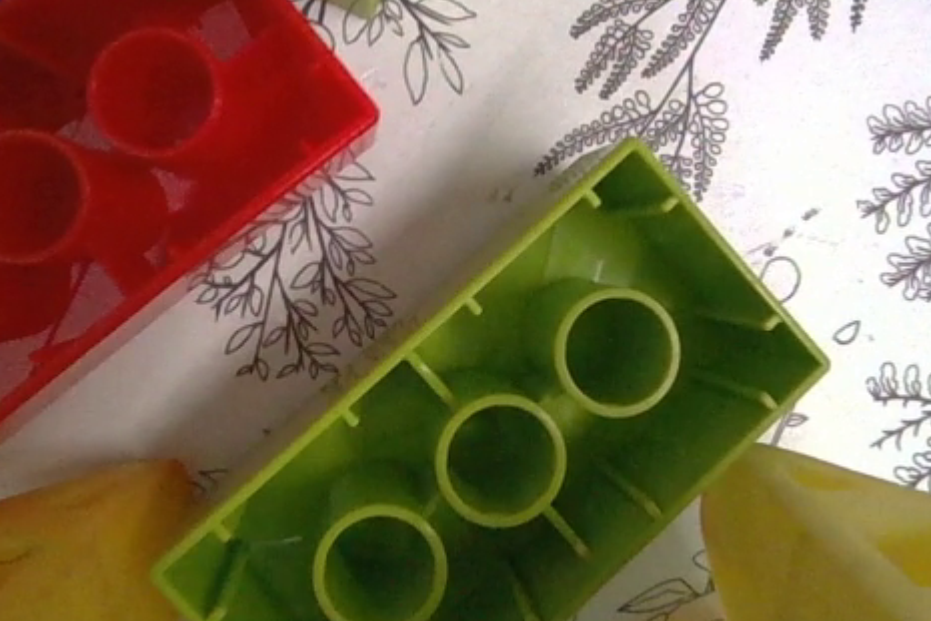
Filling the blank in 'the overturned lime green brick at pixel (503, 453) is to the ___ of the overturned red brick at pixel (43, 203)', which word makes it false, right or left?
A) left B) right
A
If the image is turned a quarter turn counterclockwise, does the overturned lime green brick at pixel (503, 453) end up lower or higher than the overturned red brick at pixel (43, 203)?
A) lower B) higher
B
